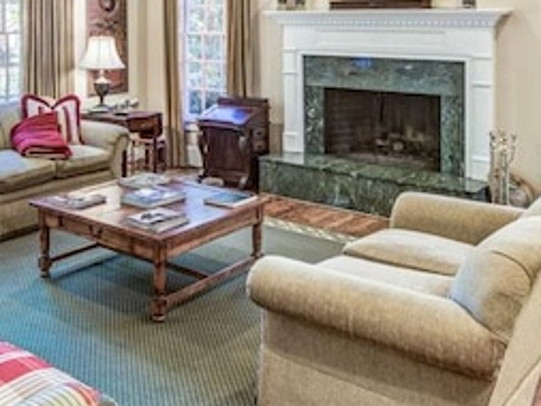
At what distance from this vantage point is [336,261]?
3.51 metres

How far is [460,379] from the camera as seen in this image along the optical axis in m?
2.53

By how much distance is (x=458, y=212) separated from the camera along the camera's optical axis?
3.83m

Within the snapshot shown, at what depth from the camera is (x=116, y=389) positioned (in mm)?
3181

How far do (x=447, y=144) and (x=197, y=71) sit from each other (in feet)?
8.66

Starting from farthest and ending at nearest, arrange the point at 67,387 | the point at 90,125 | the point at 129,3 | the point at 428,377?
1. the point at 129,3
2. the point at 90,125
3. the point at 428,377
4. the point at 67,387

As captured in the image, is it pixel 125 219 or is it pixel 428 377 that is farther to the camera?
pixel 125 219

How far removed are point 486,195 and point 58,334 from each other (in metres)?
3.44

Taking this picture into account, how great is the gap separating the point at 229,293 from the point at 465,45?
2.91 metres

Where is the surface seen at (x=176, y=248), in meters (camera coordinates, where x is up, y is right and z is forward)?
(-0.23, -0.48, 3.96)

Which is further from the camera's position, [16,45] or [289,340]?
[16,45]

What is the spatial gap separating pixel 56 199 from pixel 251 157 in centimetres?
264

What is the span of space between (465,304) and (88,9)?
5620 mm

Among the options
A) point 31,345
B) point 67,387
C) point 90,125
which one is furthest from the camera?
point 90,125

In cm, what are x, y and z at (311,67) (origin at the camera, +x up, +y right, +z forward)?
(116, 33, 684)

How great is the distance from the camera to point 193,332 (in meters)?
3.82

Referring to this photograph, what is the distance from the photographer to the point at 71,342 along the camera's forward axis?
361cm

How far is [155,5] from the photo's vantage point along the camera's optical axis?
7.82m

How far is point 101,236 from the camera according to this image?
407 cm

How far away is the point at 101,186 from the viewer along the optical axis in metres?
4.83

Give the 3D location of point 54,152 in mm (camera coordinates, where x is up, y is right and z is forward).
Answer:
(373, -1603, 5660)

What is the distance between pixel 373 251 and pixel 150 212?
1313 millimetres
